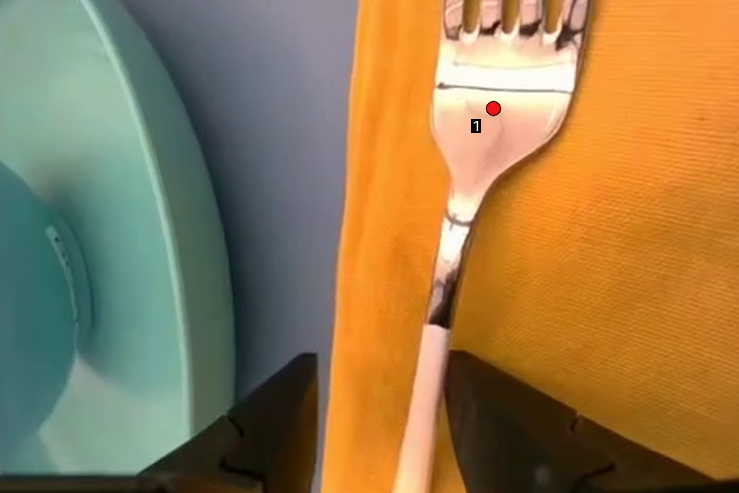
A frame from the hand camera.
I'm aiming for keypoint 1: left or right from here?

right

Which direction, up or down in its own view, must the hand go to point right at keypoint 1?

up

